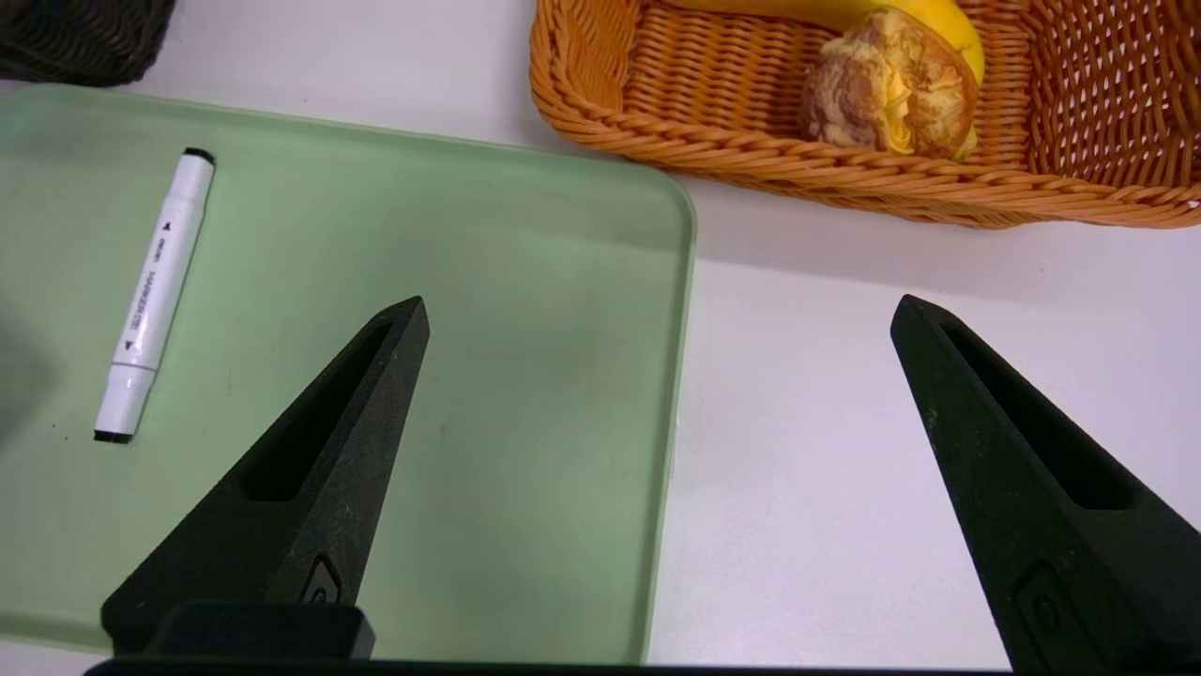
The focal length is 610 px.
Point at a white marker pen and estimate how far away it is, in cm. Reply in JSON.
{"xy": [164, 268], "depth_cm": 29.9}
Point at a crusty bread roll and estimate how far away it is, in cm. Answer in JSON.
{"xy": [889, 87], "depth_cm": 26.4}
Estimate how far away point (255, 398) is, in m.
0.30
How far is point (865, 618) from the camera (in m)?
0.29
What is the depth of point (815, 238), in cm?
33.3
